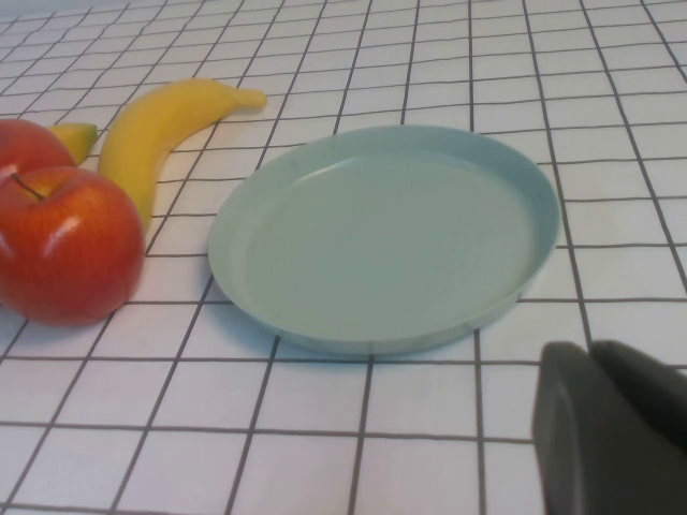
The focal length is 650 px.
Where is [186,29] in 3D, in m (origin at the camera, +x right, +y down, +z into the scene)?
(-0.163, -0.255, 0.691)

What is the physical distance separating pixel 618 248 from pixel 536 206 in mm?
49

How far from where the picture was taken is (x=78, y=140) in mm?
481

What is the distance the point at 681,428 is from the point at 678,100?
427mm

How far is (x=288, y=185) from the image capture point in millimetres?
417

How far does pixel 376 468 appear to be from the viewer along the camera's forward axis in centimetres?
26.1

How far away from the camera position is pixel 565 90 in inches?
18.71

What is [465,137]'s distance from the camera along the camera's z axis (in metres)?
0.410

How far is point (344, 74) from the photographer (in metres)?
0.550

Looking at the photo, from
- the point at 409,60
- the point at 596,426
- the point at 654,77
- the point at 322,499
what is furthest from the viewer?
the point at 409,60

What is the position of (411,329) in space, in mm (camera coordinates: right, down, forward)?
(34, 28, 313)

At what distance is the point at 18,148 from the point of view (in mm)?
355

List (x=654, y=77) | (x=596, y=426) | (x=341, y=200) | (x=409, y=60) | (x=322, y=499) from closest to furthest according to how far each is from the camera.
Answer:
(x=596, y=426), (x=322, y=499), (x=341, y=200), (x=654, y=77), (x=409, y=60)

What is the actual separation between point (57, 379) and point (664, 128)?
389 mm

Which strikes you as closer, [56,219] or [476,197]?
[56,219]

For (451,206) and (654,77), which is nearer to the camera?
(451,206)

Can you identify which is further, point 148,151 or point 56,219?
point 148,151

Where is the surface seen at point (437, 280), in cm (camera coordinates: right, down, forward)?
(5.0, 0.5, 33.7)

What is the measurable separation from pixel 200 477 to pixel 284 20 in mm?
522

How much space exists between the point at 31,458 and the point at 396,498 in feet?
0.532

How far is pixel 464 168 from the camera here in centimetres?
40.7

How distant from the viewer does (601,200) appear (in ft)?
1.223

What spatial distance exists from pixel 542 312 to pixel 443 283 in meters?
0.050
